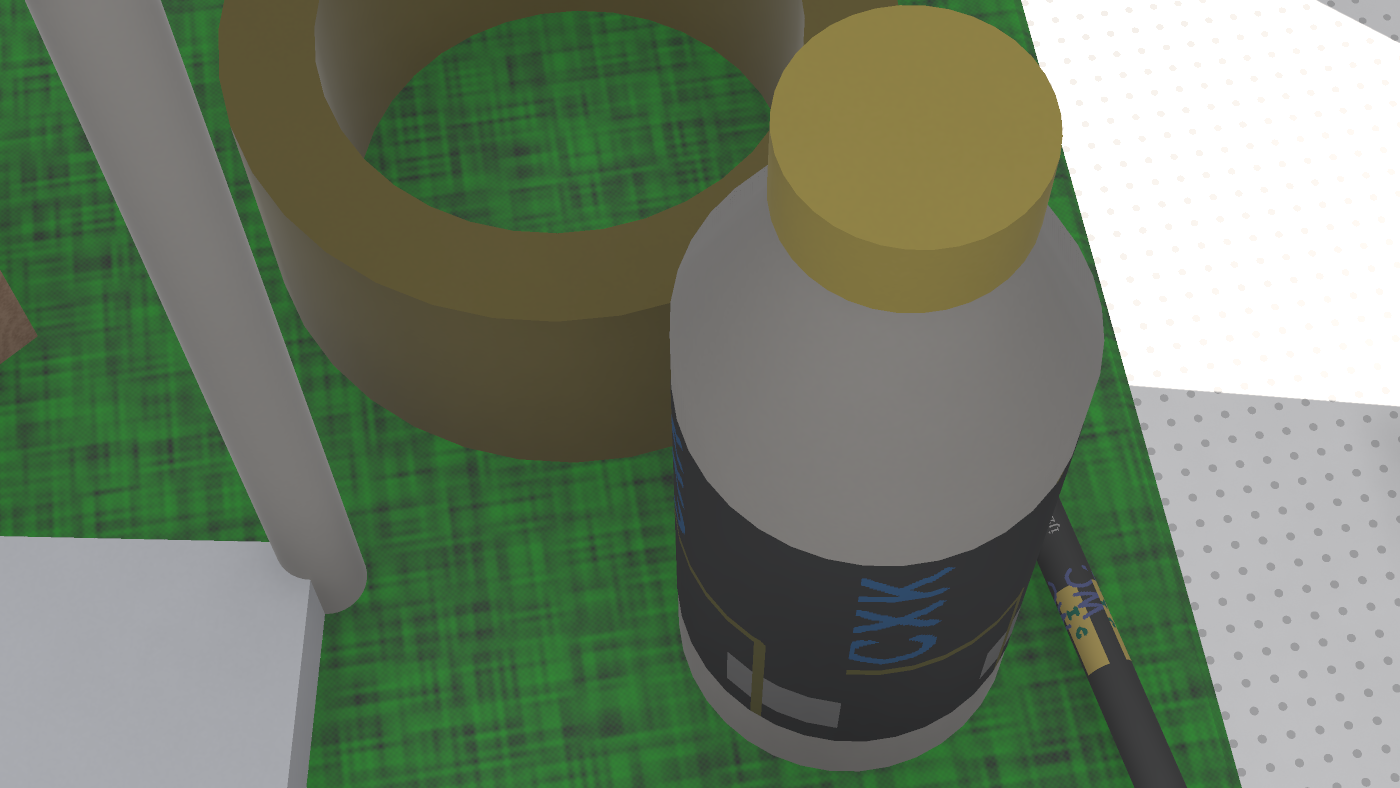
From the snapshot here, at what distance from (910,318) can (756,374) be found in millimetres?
22

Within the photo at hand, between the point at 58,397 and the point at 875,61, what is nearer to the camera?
the point at 875,61

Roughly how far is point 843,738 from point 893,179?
123 millimetres

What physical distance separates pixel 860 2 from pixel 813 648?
0.108 meters

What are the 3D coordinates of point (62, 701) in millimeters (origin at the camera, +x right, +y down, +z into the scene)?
(-95, 46, 328)

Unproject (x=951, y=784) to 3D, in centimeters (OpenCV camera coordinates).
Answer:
(3.8, 6.0, 33.7)

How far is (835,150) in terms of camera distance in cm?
22.5

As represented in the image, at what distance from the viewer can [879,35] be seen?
0.759ft

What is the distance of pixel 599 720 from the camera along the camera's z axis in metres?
0.342

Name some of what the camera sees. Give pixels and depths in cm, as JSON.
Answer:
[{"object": "bottle", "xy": [877, 391], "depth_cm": 24.1}]

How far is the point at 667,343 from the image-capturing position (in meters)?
0.331

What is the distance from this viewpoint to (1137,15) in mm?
1257

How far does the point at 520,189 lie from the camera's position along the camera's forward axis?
1.264 ft

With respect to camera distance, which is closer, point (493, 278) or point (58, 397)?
point (493, 278)

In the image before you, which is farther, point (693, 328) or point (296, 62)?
point (296, 62)

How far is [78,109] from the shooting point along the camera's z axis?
227 mm

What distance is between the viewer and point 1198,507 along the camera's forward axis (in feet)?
3.672

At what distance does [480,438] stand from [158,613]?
0.191 feet
